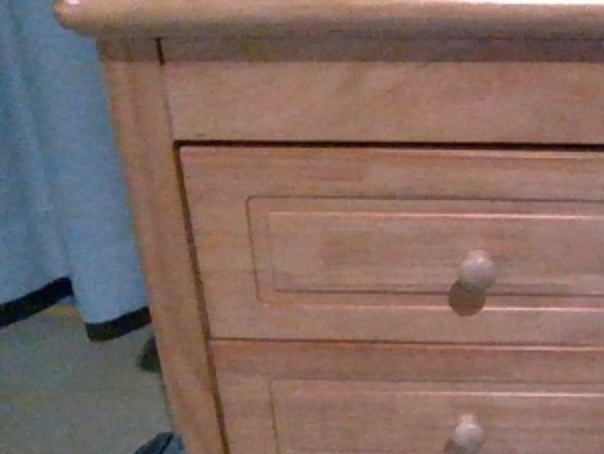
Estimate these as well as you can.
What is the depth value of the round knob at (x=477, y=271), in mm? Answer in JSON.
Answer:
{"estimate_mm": 492}
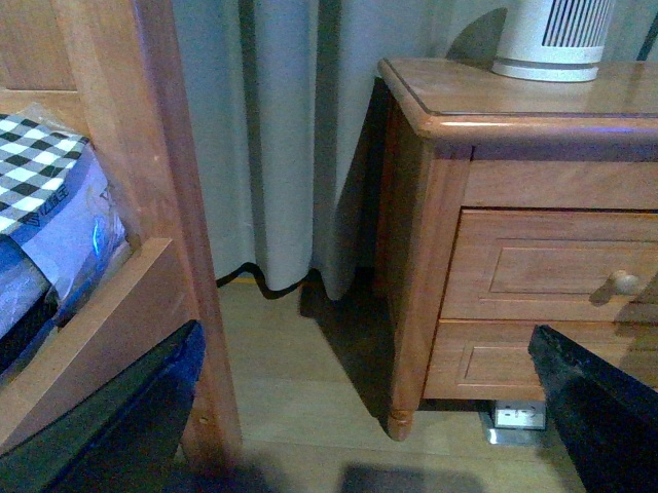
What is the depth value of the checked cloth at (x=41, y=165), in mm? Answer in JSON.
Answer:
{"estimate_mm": 265}
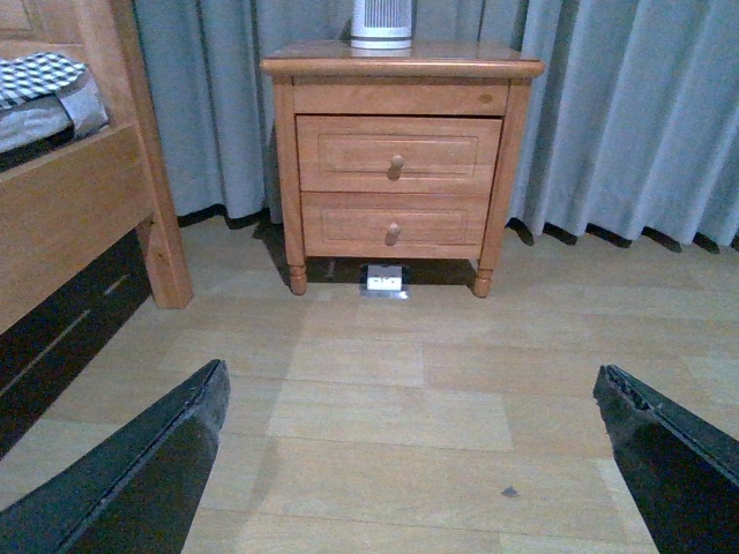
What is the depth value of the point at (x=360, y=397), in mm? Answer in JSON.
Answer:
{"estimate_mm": 795}
